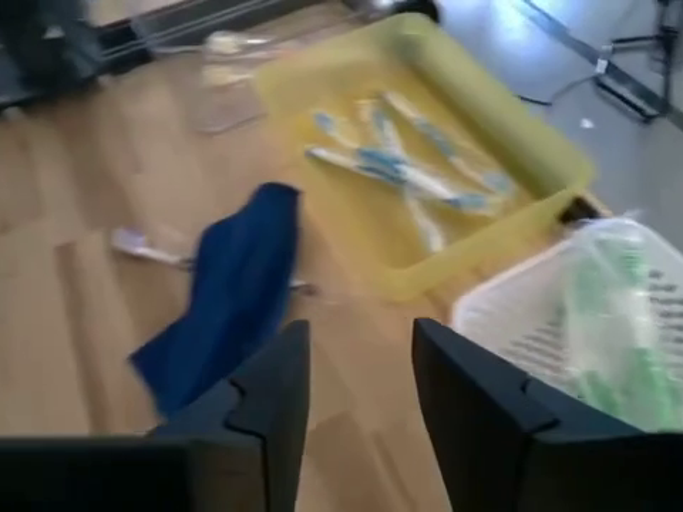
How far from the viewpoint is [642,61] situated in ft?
5.884

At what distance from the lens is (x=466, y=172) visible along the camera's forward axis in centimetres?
42.2

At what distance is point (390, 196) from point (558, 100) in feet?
5.234

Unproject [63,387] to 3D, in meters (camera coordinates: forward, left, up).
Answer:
(0.338, 0.210, -0.099)

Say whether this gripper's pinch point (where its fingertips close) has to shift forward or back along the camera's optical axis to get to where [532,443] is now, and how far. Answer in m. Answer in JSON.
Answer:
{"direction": "back", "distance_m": 0.052}

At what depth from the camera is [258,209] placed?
36.9 centimetres

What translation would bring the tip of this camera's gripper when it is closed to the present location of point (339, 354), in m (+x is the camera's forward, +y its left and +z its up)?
(0.236, 0.008, -0.055)

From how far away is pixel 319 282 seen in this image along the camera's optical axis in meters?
0.379

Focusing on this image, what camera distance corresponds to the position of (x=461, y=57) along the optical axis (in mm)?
443

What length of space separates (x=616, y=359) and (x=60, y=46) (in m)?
0.588

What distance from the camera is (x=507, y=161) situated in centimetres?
42.2

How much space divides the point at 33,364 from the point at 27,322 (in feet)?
0.132

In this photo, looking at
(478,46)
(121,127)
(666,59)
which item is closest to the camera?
(121,127)

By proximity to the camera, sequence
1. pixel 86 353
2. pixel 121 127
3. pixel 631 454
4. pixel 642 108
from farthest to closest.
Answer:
pixel 642 108, pixel 121 127, pixel 86 353, pixel 631 454

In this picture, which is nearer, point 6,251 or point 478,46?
point 6,251

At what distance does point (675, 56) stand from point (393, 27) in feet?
5.023

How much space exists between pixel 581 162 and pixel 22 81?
0.572m

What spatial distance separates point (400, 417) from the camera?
32.1 cm

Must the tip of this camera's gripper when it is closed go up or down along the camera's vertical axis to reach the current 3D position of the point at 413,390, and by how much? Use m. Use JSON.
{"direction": "down", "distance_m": 0.077}

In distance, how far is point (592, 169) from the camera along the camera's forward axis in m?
0.348

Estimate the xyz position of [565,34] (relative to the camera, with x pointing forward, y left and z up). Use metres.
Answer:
(1.936, -0.929, 0.920)

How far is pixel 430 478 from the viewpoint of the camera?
300 millimetres

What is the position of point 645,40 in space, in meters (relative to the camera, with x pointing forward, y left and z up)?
(1.859, -1.205, 0.857)

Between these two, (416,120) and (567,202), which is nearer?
(567,202)

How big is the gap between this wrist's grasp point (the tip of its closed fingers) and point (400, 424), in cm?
23.3

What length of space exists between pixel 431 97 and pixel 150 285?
1.090 feet

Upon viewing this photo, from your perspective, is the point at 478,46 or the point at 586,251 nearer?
the point at 586,251
